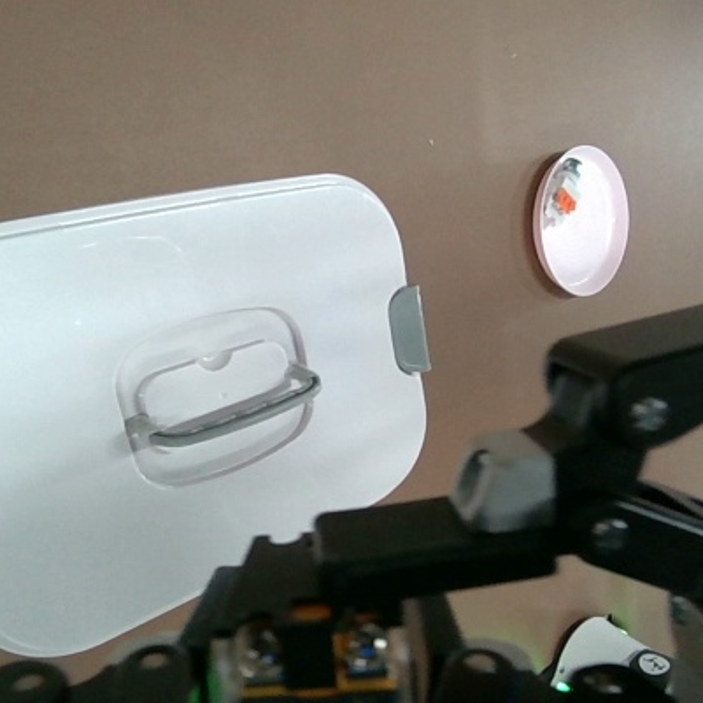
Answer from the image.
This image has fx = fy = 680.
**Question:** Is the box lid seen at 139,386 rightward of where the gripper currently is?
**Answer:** no

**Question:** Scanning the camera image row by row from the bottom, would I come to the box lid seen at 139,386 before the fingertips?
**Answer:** No.

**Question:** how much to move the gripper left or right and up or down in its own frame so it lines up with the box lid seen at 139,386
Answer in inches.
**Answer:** Left 4.7 in, then up 1.4 in.

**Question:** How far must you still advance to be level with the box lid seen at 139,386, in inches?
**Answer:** Roughly 8.7 in.

